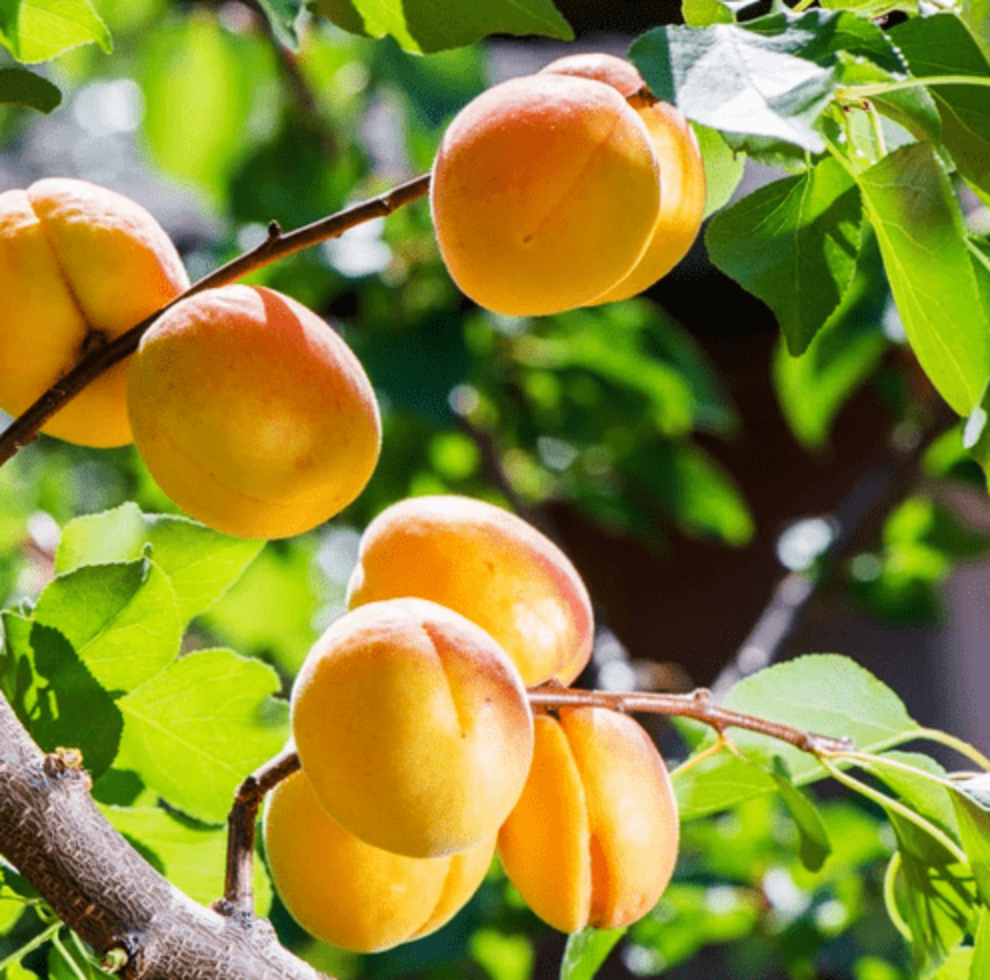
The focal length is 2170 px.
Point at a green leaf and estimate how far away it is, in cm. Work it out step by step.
Pixel: (805, 711)
Endpoints: (677, 791), (881, 683)
Size in pixels = sqrt((881 - 677)^2 + (791 - 683)^2) = 231 px
Actual size: about 5.2 cm
Distance from the camera = focal length * actual size / size in pixels = 2170 * 5.2 / 231 = 48.8 cm
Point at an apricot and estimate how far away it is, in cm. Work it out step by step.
Pixel: (413, 729)
Endpoints: (357, 611), (469, 849)
Size in pixels = sqrt((469 - 357)^2 + (849 - 611)^2) = 263 px
Actual size: about 4.5 cm
Distance from the camera = focal length * actual size / size in pixels = 2170 * 4.5 / 263 = 37.1 cm
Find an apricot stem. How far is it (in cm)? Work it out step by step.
Pixel: (691, 709)
Endpoints: (531, 693), (851, 741)
Size in pixels = sqrt((851 - 531)^2 + (741 - 693)^2) = 324 px
Actual size: about 6.3 cm
Distance from the camera = focal length * actual size / size in pixels = 2170 * 6.3 / 324 = 42.2 cm
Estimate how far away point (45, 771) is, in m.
0.378
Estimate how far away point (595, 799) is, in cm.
41.1
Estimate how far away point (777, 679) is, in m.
0.487
